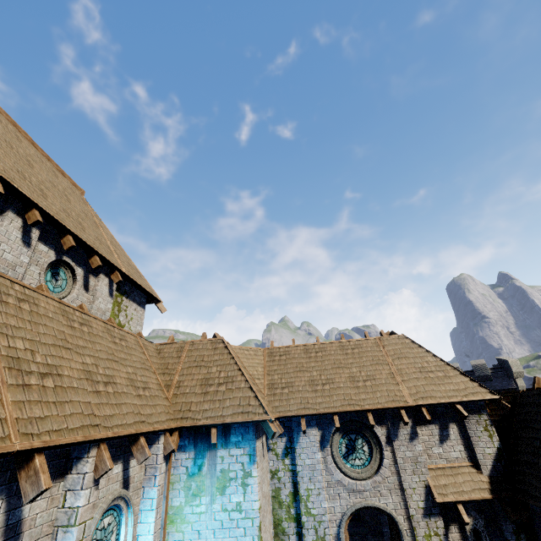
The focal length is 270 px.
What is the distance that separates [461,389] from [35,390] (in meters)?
13.8

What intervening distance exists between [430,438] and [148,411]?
10558 mm

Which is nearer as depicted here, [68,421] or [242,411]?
[68,421]

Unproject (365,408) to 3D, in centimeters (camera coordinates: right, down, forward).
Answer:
(381, 553, 1083)

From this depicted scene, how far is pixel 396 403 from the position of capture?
35.8ft

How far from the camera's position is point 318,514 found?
9.78m

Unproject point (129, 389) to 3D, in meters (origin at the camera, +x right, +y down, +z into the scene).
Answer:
(-3.87, 3.26, 7.43)

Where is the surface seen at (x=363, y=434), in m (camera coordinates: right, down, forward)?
(3.78, 6.68, 11.05)

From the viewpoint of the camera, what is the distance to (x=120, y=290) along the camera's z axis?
40.2 feet

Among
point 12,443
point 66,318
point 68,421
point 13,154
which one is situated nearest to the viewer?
point 12,443

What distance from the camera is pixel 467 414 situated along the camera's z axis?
10312 mm

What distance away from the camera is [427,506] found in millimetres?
9609

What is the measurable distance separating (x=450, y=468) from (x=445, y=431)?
1.22 meters

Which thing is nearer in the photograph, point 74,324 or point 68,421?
point 68,421

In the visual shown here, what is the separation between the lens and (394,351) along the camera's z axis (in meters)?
13.2

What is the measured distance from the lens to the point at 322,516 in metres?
9.73

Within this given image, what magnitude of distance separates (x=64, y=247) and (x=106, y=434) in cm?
622

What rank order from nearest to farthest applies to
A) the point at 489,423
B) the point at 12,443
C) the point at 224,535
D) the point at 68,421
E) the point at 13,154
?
the point at 12,443
the point at 68,421
the point at 224,535
the point at 13,154
the point at 489,423

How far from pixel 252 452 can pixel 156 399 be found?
3437mm

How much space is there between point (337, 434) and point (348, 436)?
0.49m

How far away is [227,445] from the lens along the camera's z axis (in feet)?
28.2

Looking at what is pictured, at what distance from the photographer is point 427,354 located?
41.8ft

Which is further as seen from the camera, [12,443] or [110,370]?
[110,370]
